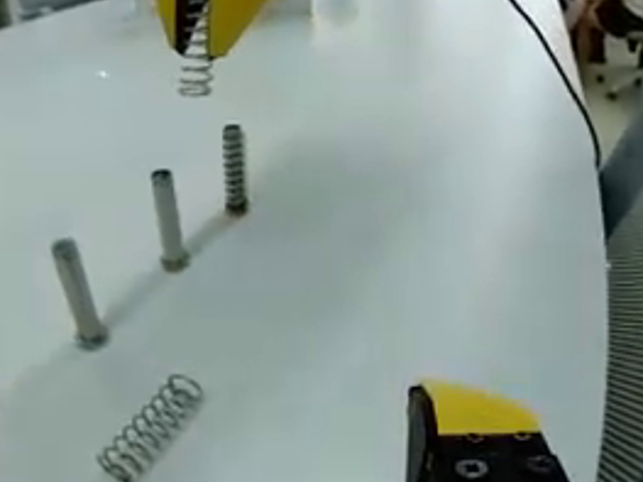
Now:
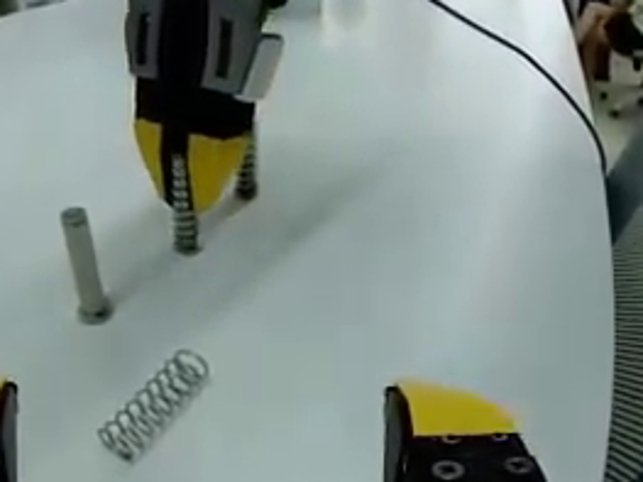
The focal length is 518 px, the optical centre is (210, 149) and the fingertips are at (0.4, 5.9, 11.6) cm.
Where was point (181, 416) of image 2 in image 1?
[178, 438]
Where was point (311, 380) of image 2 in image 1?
[306, 396]
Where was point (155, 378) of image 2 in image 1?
[150, 402]
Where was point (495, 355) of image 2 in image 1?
[489, 360]
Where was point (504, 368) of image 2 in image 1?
[498, 377]
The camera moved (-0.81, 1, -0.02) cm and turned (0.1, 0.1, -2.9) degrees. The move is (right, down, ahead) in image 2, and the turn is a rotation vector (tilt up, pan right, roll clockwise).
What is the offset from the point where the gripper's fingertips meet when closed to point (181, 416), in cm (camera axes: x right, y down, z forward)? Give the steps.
Same point in image 1: (178, 438)
Lens distortion: too large to triangulate
Estimated depth: about 18.3 cm
Right of the camera: about -1.1 cm
Down from the camera: about 10.4 cm
Offset = (right, down, depth) - fingertips = (-1.1, 10.4, 18.3) - (0.4, 5.9, 11.6) = (-1.5, 4.5, 6.7) cm
Would the fingertips close on that exact spot? no
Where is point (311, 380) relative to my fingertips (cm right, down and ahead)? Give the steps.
Same point in image 1: (306, 396)
Lens distortion: too large to triangulate
Estimated depth: about 19.6 cm
Right of the camera: about 4.2 cm
Down from the camera: about 9.5 cm
Offset = (right, down, depth) - fingertips = (4.2, 9.5, 19.6) - (0.4, 5.9, 11.6) = (3.8, 3.6, 8.0) cm
Would the fingertips close on that exact spot? no
